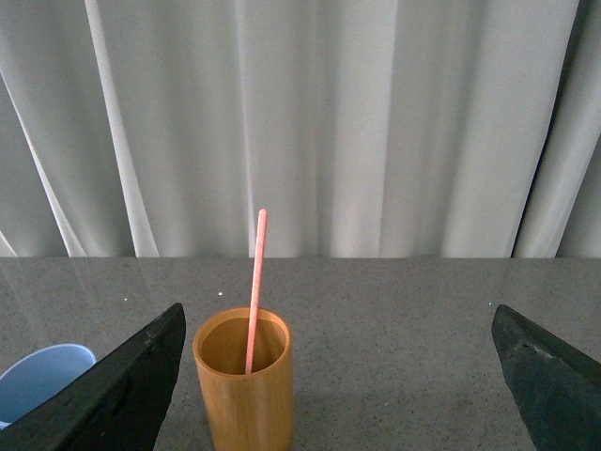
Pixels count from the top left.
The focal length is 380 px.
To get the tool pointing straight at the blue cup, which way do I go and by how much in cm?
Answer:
23.7 left / 20.4 down
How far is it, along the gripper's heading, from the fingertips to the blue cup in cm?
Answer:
14.3
